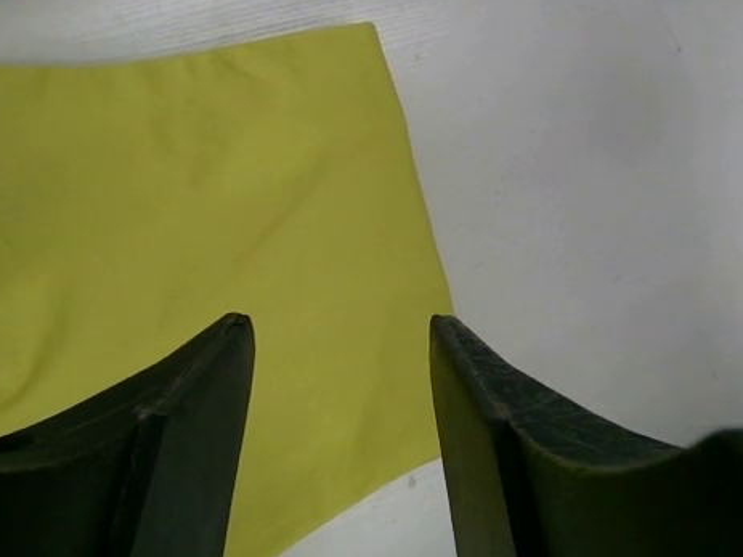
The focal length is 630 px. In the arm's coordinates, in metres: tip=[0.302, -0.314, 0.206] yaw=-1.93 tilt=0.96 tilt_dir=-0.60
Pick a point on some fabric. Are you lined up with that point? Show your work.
Fabric: at (55, 223)
Where the gripper would land if it went straight down: (239, 302)
Offset right in the image ~ -0.086 m
Offset up in the image ~ 0.037 m
Image right, in the arm's axes = (cos(yaw), sin(yaw)) = (cos(-1.93), sin(-1.93)) = (-0.352, -0.936)
Image up, in the arm's axes = (-sin(yaw), cos(yaw)) = (0.936, -0.352)
Move = offset right * image right + offset up * image up = -0.086 * (-0.352, -0.936) + 0.037 * (0.936, -0.352) = (0.065, 0.067) m
Goal = tip + move = (0.302, -0.314) + (0.065, 0.067) = (0.367, -0.247) m
Length of the move = sqrt(0.065**2 + 0.067**2) = 0.093 m
Lined up (within 0.02 m)? 0.093 >= 0.02, so no
